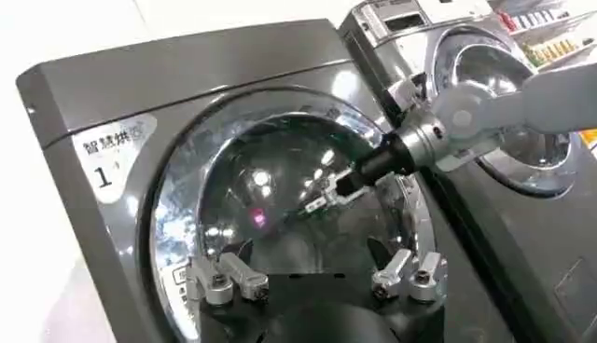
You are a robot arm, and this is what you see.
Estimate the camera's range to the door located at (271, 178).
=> About 57.3 centimeters.
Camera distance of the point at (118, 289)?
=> About 44.4 centimeters.
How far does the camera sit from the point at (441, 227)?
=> About 73.6 centimeters.
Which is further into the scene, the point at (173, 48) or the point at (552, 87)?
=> The point at (173, 48).
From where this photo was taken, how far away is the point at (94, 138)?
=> About 49.0 centimeters.
